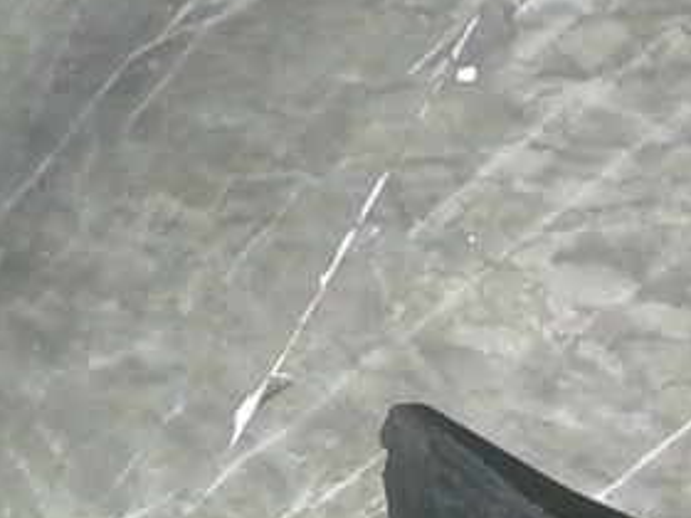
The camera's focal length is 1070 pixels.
checking depth order, the spot at pixel (398, 176) or the spot at pixel (660, 252) nearer the camera?
=> spot at pixel (660, 252)
Given the spot at pixel (188, 381) and the spot at pixel (660, 376), return the one closer to the camera.
=> spot at pixel (660, 376)
What's the depth to the spot at pixel (166, 435) (cm)? Digits only.
=> 40.4
distance camera the spot at pixel (215, 373)
In cm, please. Digits only.
=> 40.2
